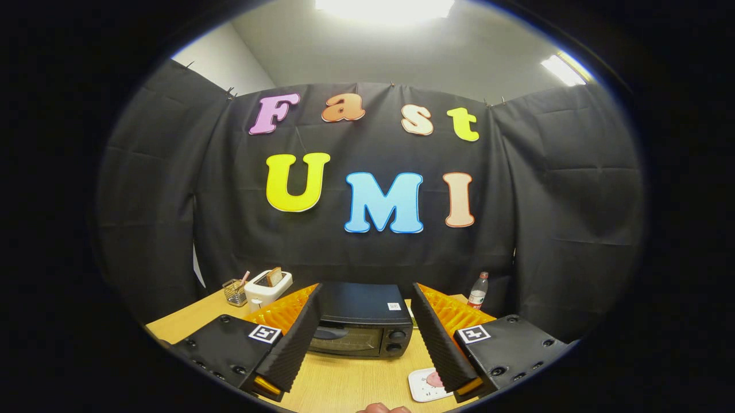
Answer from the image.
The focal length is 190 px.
### How far off is the white slot toaster seen at 266,291 from whoever took this picture? Answer in a sentence.
From the look of it, the white slot toaster seen at 266,291 is 46.1 centimeters from the camera.

### Do you think the black toaster oven seen at 360,324 or the spot at pixel 443,214 is closer to the camera? Answer in a sentence.
Depth-wise, of the black toaster oven seen at 360,324 and the spot at pixel 443,214, the nearer is the black toaster oven seen at 360,324.

### Do you think the plastic bottle seen at 478,291 or the spot at pixel 421,225 is closer to the camera? Answer in a sentence.
In the depth comparison of the plastic bottle seen at 478,291 and the spot at pixel 421,225, the closer one is the plastic bottle seen at 478,291.

### Which has the larger depth value, the spot at pixel 387,289 or the spot at pixel 497,137? Answer in a sentence.
Depth comparison of the spot at pixel 387,289 and the spot at pixel 497,137: the farther is the spot at pixel 497,137.

### How far is the spot at pixel 286,116 from me, looking through this camera? Answer in a sentence.
Along the camera's viewing axis, the spot at pixel 286,116 is 85.5 centimeters out.

### distance from camera to the spot at pixel 460,219? Answer in a sentence.
Measured from the camera, the spot at pixel 460,219 is 89.3 centimeters away.

### Estimate the camera's range to the spot at pixel 441,107. Answer in a sentence.
The spot at pixel 441,107 is at a depth of 98.1 centimeters.

### If you measured straight from the plastic bottle seen at 478,291 to the white slot toaster seen at 266,291 with a ruler, what would you get? Answer in a sentence.
A straight line from the plastic bottle seen at 478,291 to the white slot toaster seen at 266,291 would be 71.4 centimeters long.

